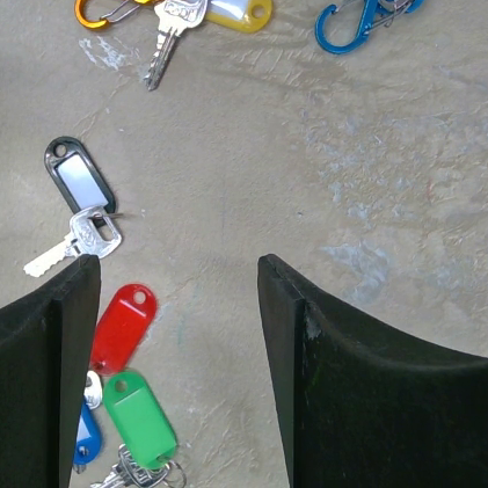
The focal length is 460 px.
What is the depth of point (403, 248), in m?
0.208
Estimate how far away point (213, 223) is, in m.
0.218
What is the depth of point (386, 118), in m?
0.208
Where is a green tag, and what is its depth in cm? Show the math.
Location: (136, 413)
Edges: (116, 376), (164, 464)
Apparent size = √((164 − 116)² + (464 − 376)²) = 100 px
Real size ≈ 4.9 cm
Distance from the camera = focal length × real size ÷ apparent size = 460 × 4.9 ÷ 100 = 22.5 cm
